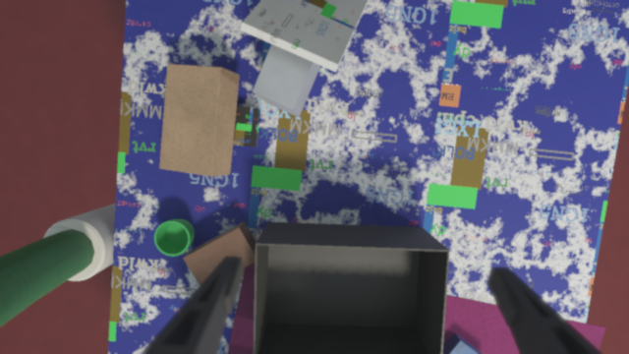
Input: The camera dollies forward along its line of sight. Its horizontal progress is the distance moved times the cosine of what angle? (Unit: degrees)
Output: 84°
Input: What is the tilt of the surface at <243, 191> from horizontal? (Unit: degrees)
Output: 0°
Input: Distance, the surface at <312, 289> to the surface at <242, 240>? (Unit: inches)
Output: 5.2 inches
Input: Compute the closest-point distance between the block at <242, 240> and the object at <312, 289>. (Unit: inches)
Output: 0.3 inches
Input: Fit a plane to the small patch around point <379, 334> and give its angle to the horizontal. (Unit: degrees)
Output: 90°
